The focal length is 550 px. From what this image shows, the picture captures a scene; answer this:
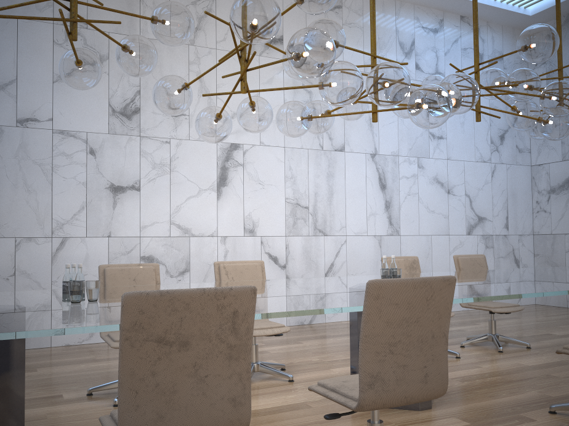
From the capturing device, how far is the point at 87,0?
6.59 m

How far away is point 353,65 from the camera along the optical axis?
338cm

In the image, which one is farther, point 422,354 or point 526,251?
point 526,251

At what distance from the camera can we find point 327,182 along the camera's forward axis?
7.96 meters

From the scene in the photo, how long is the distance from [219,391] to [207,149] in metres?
5.41

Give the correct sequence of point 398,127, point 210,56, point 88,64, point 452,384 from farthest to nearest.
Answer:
point 398,127
point 210,56
point 452,384
point 88,64

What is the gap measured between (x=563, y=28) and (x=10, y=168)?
8901 millimetres

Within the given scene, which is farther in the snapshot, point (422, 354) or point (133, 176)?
point (133, 176)

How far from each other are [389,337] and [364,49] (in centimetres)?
679

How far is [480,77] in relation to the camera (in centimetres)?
498

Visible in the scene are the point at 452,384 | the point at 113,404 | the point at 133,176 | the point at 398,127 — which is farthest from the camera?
the point at 398,127

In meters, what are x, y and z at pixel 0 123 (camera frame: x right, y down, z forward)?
(-3.16, -0.99, 6.10)

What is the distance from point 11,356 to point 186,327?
1436 millimetres

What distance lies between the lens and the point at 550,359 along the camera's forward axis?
5.22m

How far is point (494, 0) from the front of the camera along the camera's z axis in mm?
8994

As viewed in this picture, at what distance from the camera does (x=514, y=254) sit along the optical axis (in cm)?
959

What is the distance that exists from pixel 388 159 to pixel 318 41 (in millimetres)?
5668

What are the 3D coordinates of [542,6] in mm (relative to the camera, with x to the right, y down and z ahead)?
(4318, -3466, 9178)

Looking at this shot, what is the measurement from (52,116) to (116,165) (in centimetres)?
89

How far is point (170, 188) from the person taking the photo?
6915 millimetres

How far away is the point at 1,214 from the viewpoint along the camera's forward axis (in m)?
6.05

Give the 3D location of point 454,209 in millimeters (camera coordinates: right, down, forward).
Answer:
(2818, -61, 9031)
